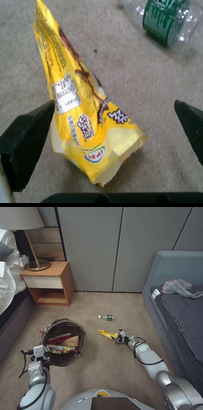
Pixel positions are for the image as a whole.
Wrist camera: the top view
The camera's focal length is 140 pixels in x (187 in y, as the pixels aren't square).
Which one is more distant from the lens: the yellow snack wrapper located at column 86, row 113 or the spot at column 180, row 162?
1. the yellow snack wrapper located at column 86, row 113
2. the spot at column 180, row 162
2.
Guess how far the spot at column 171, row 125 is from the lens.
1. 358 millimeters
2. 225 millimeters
2.
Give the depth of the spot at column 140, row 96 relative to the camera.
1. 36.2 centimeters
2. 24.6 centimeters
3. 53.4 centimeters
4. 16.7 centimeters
2.
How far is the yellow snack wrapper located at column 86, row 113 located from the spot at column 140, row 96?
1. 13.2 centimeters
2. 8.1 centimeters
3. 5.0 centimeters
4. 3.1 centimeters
1.
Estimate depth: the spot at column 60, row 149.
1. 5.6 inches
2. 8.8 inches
1.
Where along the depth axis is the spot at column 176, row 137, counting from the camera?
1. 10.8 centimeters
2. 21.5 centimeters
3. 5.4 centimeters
2.
